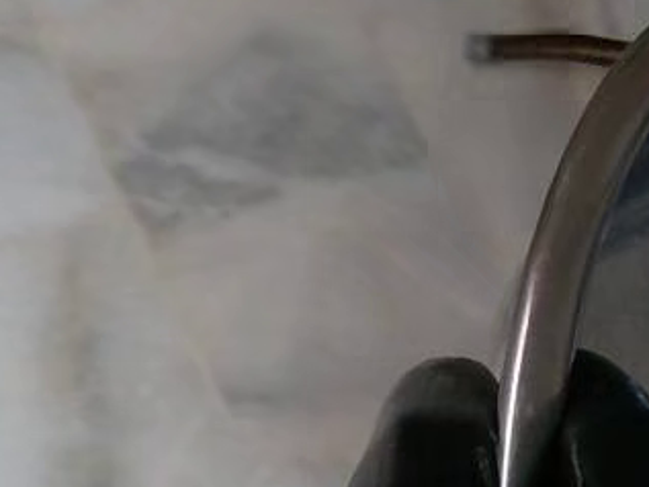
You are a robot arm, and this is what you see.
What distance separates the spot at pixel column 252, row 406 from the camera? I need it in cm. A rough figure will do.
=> 68 cm
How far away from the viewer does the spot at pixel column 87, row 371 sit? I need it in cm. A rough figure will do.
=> 69 cm
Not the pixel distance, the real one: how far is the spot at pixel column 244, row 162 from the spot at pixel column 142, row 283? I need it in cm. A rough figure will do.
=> 14 cm
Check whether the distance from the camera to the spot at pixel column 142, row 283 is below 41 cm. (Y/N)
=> N
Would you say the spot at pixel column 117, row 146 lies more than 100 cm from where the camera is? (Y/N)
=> N
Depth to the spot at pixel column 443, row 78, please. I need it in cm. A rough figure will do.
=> 79 cm
